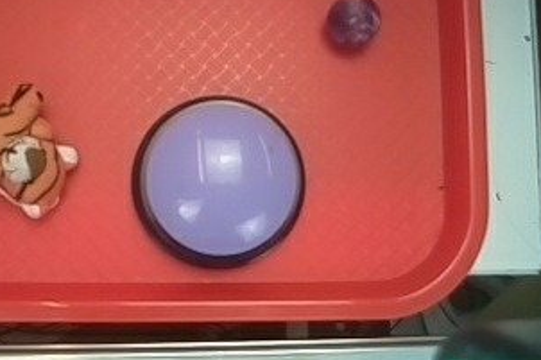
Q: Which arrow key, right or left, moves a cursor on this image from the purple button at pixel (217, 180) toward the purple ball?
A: right
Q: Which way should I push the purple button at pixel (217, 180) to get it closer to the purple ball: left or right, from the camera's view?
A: right
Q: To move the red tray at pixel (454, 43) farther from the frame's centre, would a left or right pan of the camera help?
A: left
